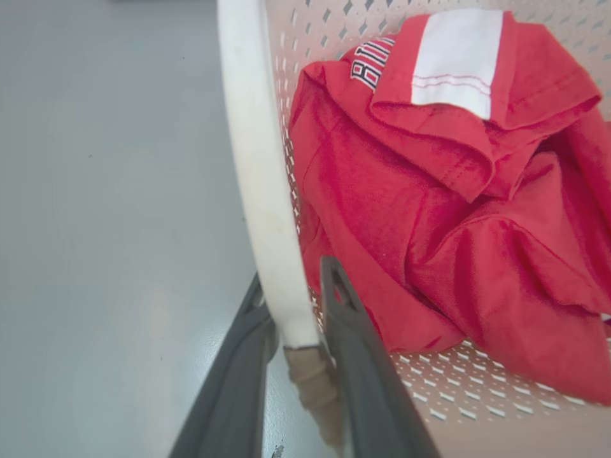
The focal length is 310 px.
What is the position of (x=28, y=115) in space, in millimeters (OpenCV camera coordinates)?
(-200, -82, 222)

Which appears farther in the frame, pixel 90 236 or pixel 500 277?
pixel 90 236

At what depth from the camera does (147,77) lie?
9.50 inches

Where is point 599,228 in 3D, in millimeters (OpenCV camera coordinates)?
(161, -1, 166)

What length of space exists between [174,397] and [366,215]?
6.93 inches

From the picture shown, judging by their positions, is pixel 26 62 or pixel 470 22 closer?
pixel 470 22

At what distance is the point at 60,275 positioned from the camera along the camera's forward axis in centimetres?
20.8

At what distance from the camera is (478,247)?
0.489 feet

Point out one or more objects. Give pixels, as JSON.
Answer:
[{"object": "white loop handle", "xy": [255, 159]}]

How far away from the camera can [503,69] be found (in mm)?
155

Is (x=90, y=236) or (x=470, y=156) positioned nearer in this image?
(x=470, y=156)

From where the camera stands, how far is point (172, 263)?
22.0 centimetres

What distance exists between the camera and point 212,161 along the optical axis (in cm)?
23.7

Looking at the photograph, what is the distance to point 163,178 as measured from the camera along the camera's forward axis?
0.755 feet

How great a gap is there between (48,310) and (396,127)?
0.25m

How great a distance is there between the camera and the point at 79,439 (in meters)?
0.19

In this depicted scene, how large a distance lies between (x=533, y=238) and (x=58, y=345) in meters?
0.29

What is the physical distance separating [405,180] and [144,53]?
0.728 feet
